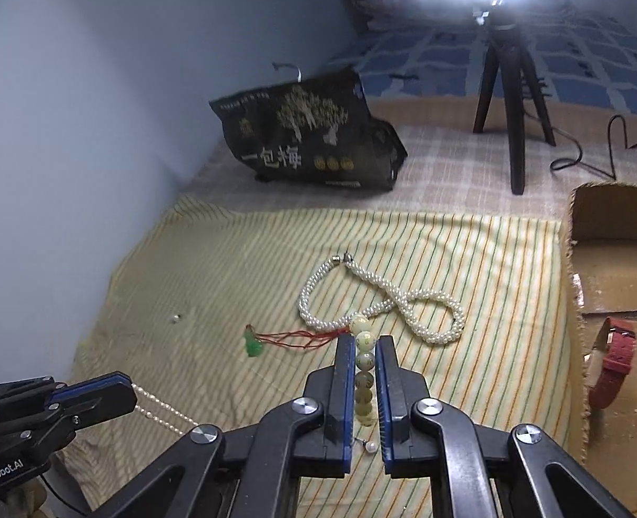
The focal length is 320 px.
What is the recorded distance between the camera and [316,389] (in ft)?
0.29

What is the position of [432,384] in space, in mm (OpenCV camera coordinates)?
(82, 93, 216)

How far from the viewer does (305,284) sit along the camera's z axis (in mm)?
318

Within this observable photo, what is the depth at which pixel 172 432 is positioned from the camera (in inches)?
10.84

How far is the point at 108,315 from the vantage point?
43.6 cm

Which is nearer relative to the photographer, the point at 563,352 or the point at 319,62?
the point at 563,352

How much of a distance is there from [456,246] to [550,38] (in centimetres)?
80.0

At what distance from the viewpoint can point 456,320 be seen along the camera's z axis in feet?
0.78

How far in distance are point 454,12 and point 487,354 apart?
1.02 m

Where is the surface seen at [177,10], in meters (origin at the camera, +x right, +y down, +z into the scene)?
(-0.292, -0.472, 0.443)

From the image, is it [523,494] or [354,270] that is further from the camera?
[354,270]

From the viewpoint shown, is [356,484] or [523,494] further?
[356,484]

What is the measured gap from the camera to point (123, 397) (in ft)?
0.45

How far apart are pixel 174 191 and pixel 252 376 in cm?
42.1

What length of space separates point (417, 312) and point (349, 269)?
8.4 cm

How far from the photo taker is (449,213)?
0.995 feet

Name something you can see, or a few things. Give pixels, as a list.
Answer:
- thin pearl strand [164, 411]

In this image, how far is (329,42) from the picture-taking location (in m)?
0.84
